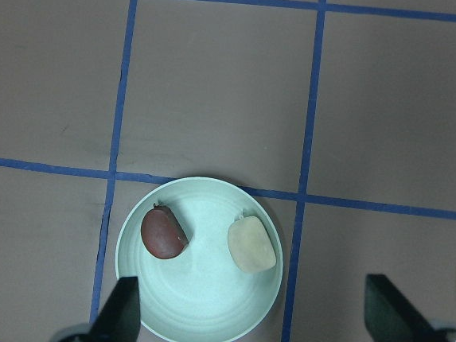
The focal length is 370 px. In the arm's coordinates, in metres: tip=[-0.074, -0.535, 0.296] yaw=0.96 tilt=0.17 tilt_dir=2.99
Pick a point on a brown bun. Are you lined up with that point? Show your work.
Brown bun: pixel (162, 232)
Spot straight below the gripper: (250, 210)
Gap right in the image ~ -0.102 m
Gap up in the image ~ -0.023 m
Image right, in the arm's axes = (cos(yaw), sin(yaw)) = (cos(0.96), sin(0.96)) = (0.574, 0.819)
Image up, in the arm's axes = (-sin(yaw), cos(yaw)) = (-0.819, 0.574)
Move = gap right * image right + gap up * image up = -0.102 * (0.574, 0.819) + (-0.023) * (-0.819, 0.574) = (-0.040, -0.097) m
Target = tip + move = (-0.074, -0.535) + (-0.040, -0.097) = (-0.114, -0.632) m
Length of the move = sqrt((-0.040)**2 + (-0.097)**2) = 0.105 m
Lined up (within 0.02 m)? 0.105 >= 0.02, so no
